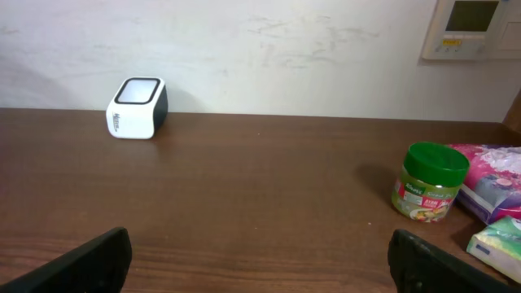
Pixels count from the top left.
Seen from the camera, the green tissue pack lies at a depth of 27 cm.
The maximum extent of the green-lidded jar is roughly 10 cm.
